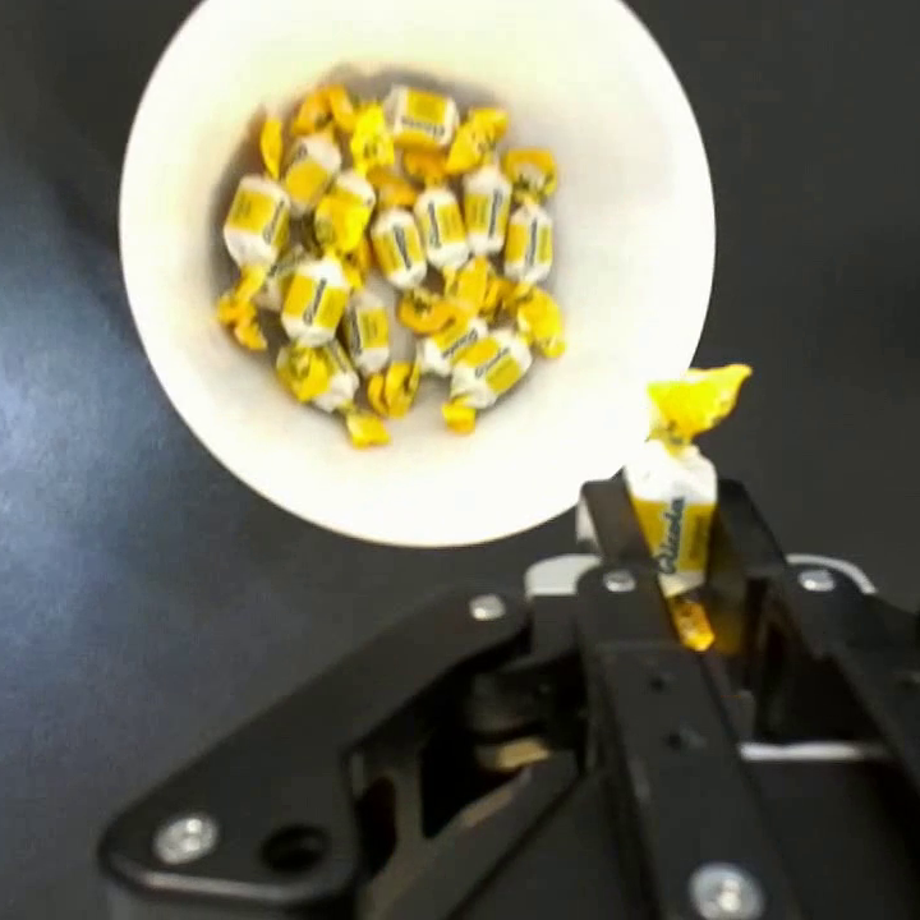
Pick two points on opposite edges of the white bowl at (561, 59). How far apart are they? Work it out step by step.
Actual size ≈ 16.0 cm
Edge pixels: (124, 273), (711, 273)
Apparent size = 711 - 124 = 587 px
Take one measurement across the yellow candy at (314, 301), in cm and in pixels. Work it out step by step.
Actual size ≈ 3.0 cm
Edge pixels: (302, 347), (328, 255)
Apparent size = √((328 - 302)² + (347 - 255)²) = 96 px
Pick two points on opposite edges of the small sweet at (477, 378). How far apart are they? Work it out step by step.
Actual size ≈ 3.6 cm
Edge pixels: (443, 414), (519, 336)
Apparent size = √((519 - 443)² + (414 - 336)²) = 109 px
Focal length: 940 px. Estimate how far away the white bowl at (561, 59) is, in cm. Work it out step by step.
Distance from the camera = focal length · actual size / apparent size = 940 · 16.0 / 587 = 25.6 cm
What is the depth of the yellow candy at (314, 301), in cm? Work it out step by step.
Distance from the camera = focal length · actual size / apparent size = 940 · 3.0 / 96 = 29.4 cm
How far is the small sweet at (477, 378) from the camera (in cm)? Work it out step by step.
Distance from the camera = focal length · actual size / apparent size = 940 · 3.6 / 109 = 31.0 cm
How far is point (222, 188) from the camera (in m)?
0.27
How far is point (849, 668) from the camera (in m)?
0.10
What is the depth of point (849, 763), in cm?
9.5
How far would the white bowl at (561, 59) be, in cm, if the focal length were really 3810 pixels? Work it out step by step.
Distance from the camera = focal length · actual size / apparent size = 3810 · 16.0 / 587 = 103.9 cm
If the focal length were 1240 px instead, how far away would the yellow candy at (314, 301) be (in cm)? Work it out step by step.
Distance from the camera = focal length · actual size / apparent size = 1240 · 3.0 / 96 = 38.8 cm
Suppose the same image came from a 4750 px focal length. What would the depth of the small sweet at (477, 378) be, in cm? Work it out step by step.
Distance from the camera = focal length · actual size / apparent size = 4750 · 3.6 / 109 = 156.9 cm
